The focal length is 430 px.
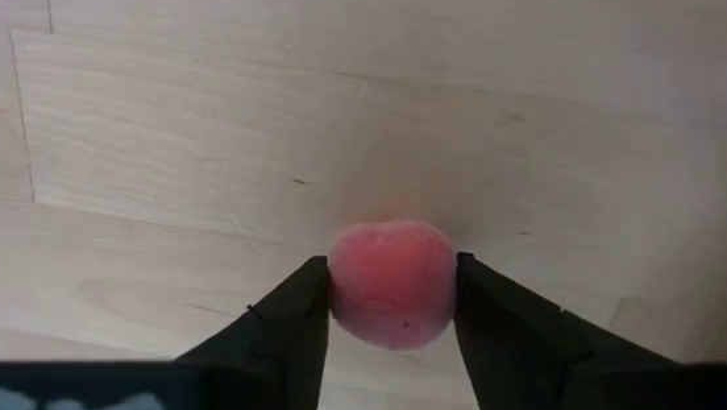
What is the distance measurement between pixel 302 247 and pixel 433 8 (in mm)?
72

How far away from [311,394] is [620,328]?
3.96 inches

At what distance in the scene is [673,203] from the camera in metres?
0.115

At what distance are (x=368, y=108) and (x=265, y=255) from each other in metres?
0.053

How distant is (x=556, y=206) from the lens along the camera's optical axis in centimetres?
11.7

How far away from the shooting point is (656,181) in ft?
0.372

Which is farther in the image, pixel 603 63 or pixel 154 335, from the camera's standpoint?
pixel 154 335

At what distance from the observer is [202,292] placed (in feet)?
0.434

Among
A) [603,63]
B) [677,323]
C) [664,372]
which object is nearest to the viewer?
[664,372]

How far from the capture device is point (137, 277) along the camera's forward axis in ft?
0.431

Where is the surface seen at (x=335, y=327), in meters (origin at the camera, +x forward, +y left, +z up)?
(0.135, 0.009, -0.039)

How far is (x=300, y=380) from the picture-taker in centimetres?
7.0

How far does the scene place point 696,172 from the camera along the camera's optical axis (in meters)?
0.112

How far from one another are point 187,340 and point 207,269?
0.096 ft

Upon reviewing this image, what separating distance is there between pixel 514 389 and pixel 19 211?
143mm

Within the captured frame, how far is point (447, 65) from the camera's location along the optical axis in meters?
0.105

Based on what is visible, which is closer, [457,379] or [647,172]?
[647,172]

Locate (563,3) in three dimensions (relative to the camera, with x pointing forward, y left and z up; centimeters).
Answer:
(9.9, -4.6, 4.7)

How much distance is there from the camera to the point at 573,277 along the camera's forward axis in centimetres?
12.5

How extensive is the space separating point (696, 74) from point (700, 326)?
7.4cm

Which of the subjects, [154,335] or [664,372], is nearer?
[664,372]

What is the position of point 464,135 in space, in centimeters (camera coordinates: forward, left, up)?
(11.1, -2.6, 1.8)

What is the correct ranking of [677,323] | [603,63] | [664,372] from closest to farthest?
[664,372] < [603,63] < [677,323]
